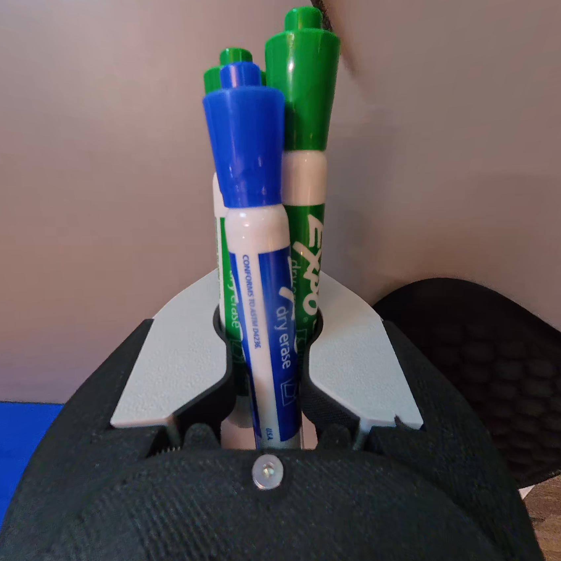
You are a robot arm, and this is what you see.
Q1. how about pixel [111, 474], is it farther than 1.2 inches from the camera
Reply YES or NO.
A1. YES.

Q2. Of pixel [208, 482] and pixel [506, 269], which sits deeper in the scene? Tell me briefly.
A2. Pixel [506, 269] is the more distant one.

Q3. Depth of pixel [93, 273] from the viewer? Use inches. Roughly is fine. Tell me briefly.
A3. 7 inches.

Q4. Are the camera and pixel [307, 258] separated by more than 2 inches? Reply YES or NO.
A4. YES.

